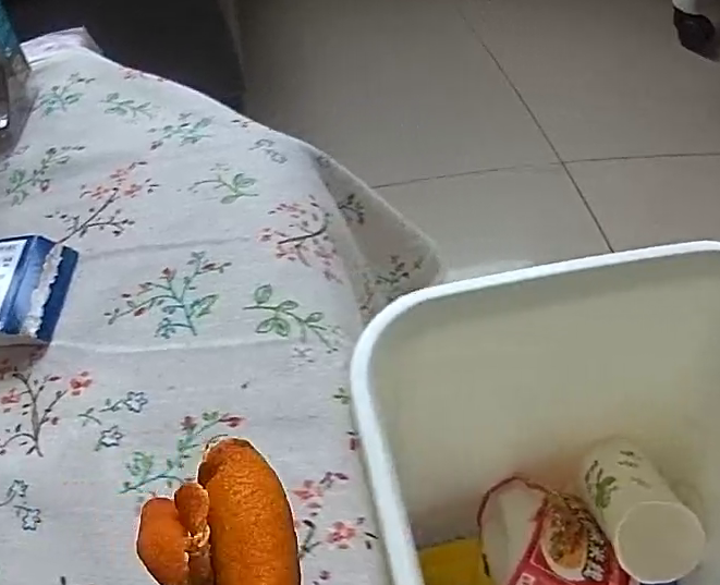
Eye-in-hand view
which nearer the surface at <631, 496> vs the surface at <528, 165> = surface at <631, 496>
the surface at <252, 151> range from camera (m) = 0.35
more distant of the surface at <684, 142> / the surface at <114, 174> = surface at <684, 142>
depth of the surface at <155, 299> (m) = 0.29
